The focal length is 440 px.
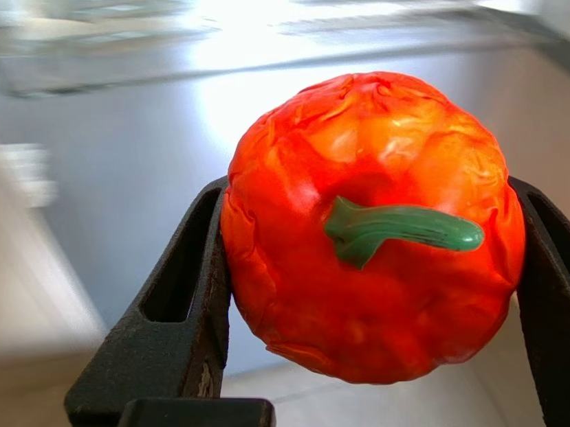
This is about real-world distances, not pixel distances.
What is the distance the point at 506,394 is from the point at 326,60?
0.865 meters

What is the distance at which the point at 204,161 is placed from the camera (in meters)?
0.556

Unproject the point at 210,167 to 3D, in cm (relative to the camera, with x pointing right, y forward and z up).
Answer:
(-9.2, 56.2, 5.9)

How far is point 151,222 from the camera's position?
612mm

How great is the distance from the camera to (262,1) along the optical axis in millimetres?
489

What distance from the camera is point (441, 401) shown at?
0.948 meters

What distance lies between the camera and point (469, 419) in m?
0.919

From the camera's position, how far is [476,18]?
507 mm

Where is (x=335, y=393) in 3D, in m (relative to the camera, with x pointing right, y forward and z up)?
(0.111, 0.973, -0.395)

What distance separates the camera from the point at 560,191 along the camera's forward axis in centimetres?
80.9

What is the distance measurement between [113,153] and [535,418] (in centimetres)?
96.8

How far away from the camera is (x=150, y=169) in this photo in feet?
1.801

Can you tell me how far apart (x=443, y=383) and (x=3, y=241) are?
888 millimetres

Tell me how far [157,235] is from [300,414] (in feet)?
1.821

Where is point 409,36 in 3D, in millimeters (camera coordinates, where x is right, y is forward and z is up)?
(143, 490, 206)

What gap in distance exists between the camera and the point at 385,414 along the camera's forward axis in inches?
36.99
